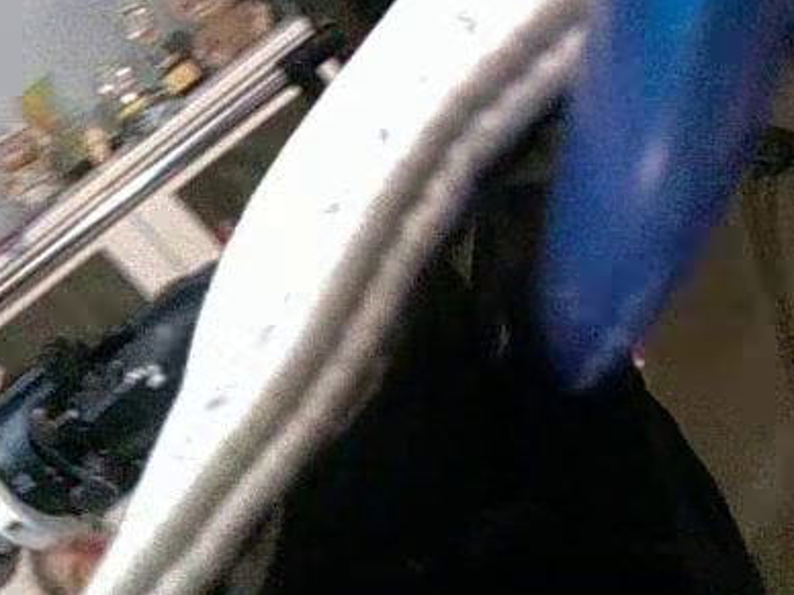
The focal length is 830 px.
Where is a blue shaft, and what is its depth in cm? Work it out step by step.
Position in the image: (684, 5)
Opposite edges: (593, 23), (774, 75)
Size in the image = sqrt((774 - 593)^2 + (75 - 23)^2) = 188 px
True size ≈ 1.3 cm
Distance = focal length * true size / size in the image = 830 * 1.3 / 188 = 5.7 cm
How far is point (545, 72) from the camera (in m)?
0.06
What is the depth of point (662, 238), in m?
0.06
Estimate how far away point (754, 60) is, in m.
0.06
